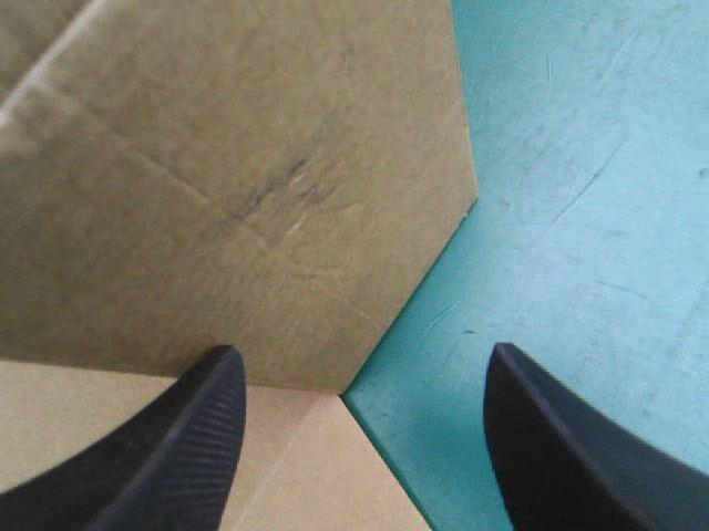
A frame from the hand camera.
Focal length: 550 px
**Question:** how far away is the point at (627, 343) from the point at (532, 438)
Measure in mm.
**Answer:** About 132 mm apart.

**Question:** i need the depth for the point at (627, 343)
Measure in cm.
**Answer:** Depth: 20.4 cm.

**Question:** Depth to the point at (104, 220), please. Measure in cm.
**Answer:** Depth: 8.3 cm.

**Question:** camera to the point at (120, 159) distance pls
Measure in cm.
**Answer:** It's about 8.0 cm away.

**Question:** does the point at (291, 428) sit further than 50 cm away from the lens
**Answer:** no

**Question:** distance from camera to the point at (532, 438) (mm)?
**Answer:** Roughly 93 mm.

